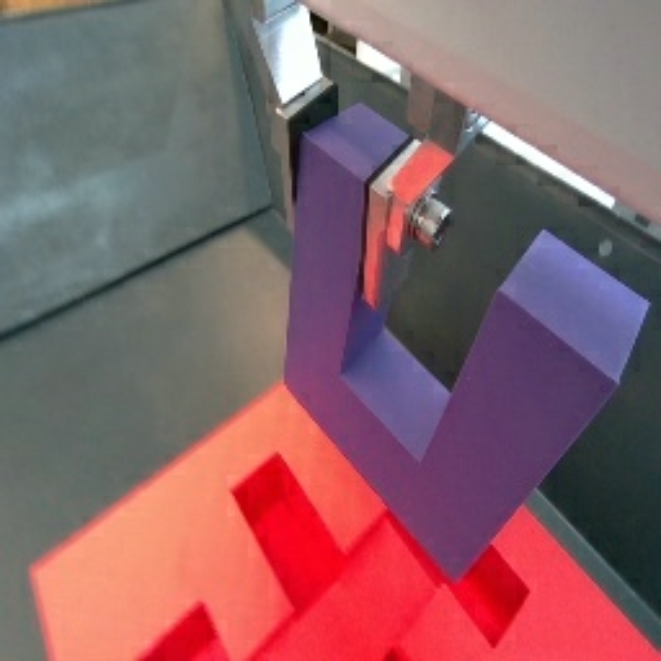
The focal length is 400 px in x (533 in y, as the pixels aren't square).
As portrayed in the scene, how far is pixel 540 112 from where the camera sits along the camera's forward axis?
66 millimetres

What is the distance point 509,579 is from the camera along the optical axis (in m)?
0.22

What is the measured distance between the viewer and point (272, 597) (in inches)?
7.98

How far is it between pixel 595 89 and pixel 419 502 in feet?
0.40

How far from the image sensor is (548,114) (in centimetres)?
6.5

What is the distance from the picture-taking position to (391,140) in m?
0.13

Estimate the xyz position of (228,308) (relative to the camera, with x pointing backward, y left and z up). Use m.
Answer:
(-0.391, 0.092, 0.016)

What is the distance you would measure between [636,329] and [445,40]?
0.07 meters

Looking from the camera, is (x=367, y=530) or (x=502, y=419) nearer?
(x=502, y=419)

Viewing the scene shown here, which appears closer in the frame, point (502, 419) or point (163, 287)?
point (502, 419)

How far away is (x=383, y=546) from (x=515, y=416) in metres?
0.14

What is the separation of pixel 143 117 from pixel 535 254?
431 mm

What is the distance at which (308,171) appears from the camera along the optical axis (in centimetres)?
13.1

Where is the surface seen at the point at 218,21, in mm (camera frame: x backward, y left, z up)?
(-472, 124, 274)

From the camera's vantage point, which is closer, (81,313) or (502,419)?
(502,419)

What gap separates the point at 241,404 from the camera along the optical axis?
33.1 centimetres

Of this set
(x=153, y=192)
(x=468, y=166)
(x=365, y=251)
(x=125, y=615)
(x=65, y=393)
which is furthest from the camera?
(x=153, y=192)

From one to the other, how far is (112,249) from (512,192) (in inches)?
14.34

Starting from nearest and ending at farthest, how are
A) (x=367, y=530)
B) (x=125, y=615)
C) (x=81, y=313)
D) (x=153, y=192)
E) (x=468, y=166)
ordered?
(x=125, y=615), (x=367, y=530), (x=468, y=166), (x=81, y=313), (x=153, y=192)

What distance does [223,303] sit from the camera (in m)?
0.39

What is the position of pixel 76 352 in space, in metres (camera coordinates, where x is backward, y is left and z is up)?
(-0.352, 0.217, -0.015)

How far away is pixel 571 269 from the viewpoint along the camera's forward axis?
0.354ft

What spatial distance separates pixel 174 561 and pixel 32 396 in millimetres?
202
